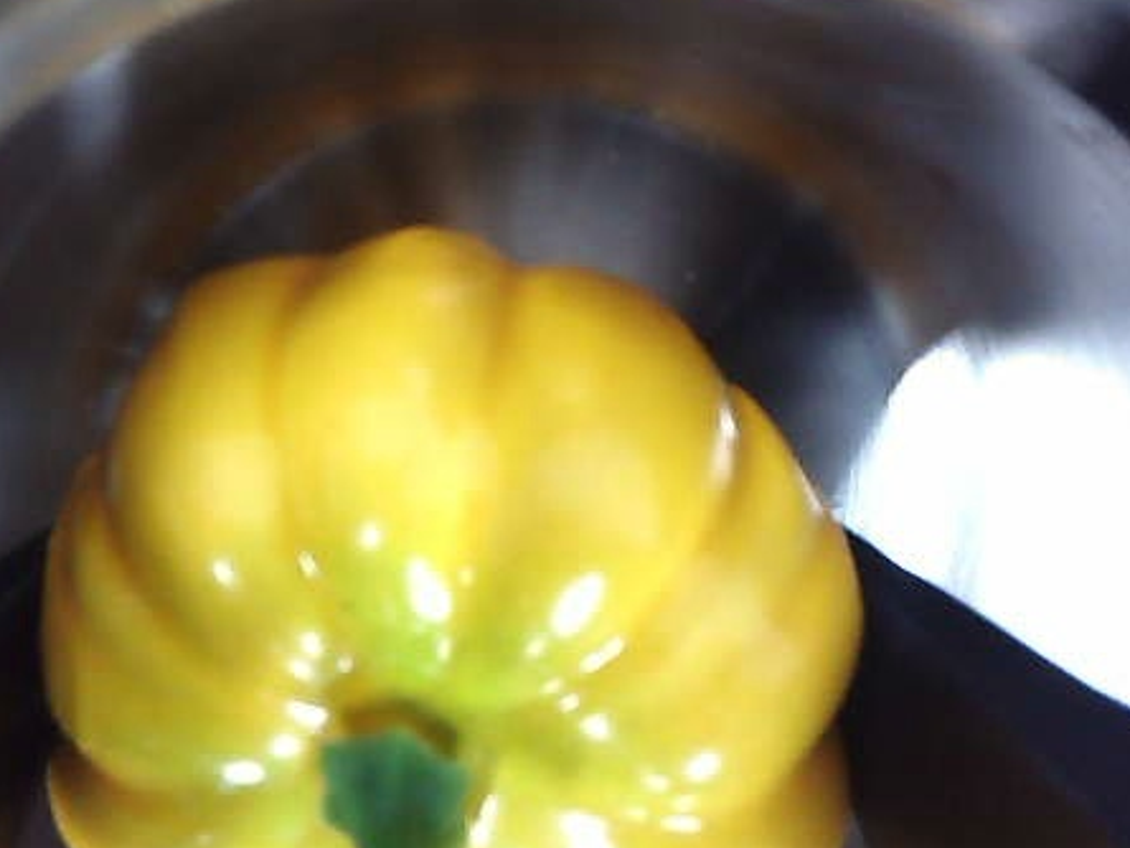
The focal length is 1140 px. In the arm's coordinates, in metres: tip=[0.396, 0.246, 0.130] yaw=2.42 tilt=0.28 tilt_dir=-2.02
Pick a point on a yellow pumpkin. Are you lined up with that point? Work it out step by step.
Yellow pumpkin: at (443, 491)
Where the gripper would land: (445, 558)
Error right in the image: about 0.002 m
Error up in the image: about 0.019 m
Image right, in the arm's axes = (cos(yaw), sin(yaw)) = (cos(2.42), sin(2.42)) = (-0.751, 0.661)
Image up, in the arm's axes = (-sin(yaw), cos(yaw)) = (-0.661, -0.751)
Move = error right * image right + error up * image up = 0.002 * (-0.751, 0.661) + 0.019 * (-0.661, -0.751) = (-0.014, -0.013) m
Goal = tip + move = (0.396, 0.246) + (-0.014, -0.013) = (0.382, 0.233) m
Length of the move = sqrt((-0.014)^2 + (-0.013)^2) = 0.019 m
Lined up (within 0.02 m)? 0.019 < 0.02, so yes
